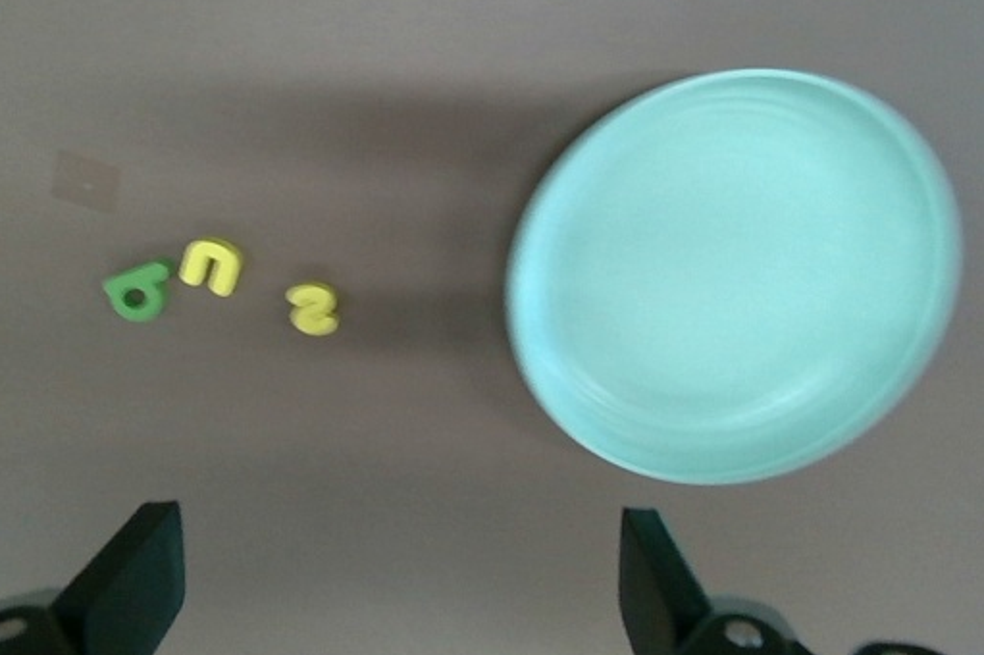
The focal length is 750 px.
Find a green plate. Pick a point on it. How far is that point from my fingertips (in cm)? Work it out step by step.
Where the fingertips would meet: pixel (408, 526), depth ≈ 16.4 cm
Green plate: pixel (736, 274), depth ≈ 35.3 cm
Ahead = object depth - fingertip depth = 35.3 - 16.4 = 18.9 cm
Right of the fingertips ≈ 14.3 cm
Down from the fingertips ≈ -5.1 cm
Straight-line distance = √(ahead² + right² + down²) = √(18.9² + 14.3² + (-5.1)²) = 24.2 cm
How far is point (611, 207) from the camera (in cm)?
34.0
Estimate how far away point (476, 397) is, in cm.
37.7
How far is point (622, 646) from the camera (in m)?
0.424
